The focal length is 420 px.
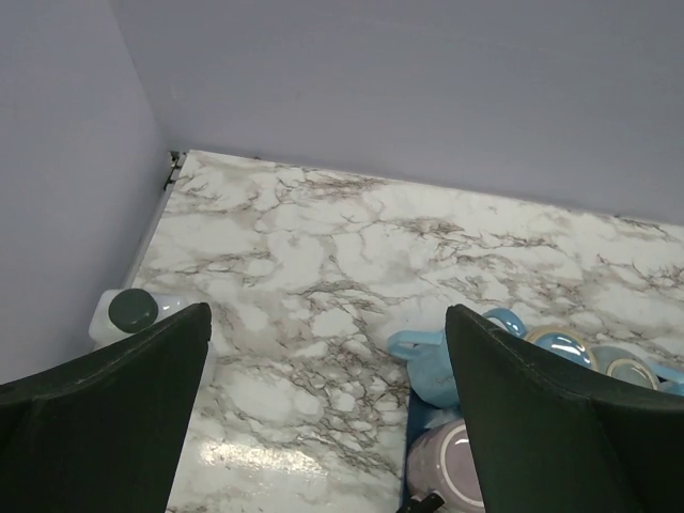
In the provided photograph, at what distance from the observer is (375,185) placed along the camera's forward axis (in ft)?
2.151

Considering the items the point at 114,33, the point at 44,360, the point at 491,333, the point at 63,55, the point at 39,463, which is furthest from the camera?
the point at 114,33

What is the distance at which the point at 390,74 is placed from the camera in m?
0.514

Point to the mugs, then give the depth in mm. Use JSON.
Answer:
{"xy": [453, 470], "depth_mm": 379}

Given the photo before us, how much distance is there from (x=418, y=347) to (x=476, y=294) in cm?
14.3

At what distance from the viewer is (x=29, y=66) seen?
1.235 feet

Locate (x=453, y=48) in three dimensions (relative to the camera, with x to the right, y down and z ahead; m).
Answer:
(0.125, -0.244, 0.476)

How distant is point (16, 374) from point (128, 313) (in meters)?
0.182

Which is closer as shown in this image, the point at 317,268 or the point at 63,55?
the point at 63,55

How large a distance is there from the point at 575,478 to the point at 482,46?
0.503 m

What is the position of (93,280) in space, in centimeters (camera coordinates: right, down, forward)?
(-31.4, 2.4, 51.9)

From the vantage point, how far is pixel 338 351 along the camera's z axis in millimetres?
520

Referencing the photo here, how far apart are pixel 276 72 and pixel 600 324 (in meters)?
0.547

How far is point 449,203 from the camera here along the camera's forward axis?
0.650 meters

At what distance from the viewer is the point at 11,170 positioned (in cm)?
37.1

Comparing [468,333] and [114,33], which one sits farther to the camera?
[114,33]

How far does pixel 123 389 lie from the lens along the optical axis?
0.303ft

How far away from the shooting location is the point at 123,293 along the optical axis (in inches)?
13.55
